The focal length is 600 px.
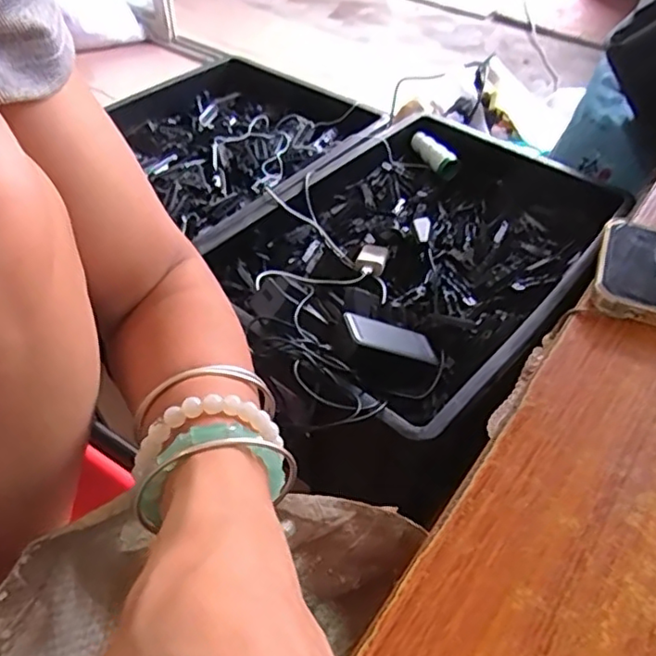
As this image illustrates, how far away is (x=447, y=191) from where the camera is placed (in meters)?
1.009

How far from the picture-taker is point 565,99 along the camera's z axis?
4.407 ft

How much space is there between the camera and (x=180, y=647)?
0.129 meters

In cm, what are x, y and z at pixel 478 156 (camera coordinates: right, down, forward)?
(25.9, -29.5, 103.1)

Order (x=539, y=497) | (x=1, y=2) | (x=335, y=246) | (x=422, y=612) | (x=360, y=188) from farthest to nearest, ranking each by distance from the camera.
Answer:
(x=360, y=188) → (x=335, y=246) → (x=539, y=497) → (x=422, y=612) → (x=1, y=2)

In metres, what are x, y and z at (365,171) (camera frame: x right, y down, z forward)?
(0.064, -0.268, 1.031)

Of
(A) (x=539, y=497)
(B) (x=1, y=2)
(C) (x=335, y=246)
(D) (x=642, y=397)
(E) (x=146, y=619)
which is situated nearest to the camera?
(E) (x=146, y=619)

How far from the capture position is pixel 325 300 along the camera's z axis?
820mm

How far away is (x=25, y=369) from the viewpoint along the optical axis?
0.185m

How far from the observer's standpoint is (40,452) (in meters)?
0.226

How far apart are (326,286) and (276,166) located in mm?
297

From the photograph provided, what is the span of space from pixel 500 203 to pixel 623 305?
693mm

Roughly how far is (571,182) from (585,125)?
0.146m

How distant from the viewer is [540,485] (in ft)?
0.879

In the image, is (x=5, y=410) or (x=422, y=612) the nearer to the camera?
(x=5, y=410)

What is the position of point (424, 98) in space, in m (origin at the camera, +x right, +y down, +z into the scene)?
(0.207, -0.491, 1.284)

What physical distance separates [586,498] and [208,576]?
0.185 meters

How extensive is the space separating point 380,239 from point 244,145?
344mm

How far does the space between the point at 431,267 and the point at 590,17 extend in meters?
1.939

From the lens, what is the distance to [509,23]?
84.43 inches

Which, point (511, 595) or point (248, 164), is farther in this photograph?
point (248, 164)

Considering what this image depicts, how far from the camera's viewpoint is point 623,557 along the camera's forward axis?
0.813 feet

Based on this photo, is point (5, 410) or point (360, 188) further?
point (360, 188)
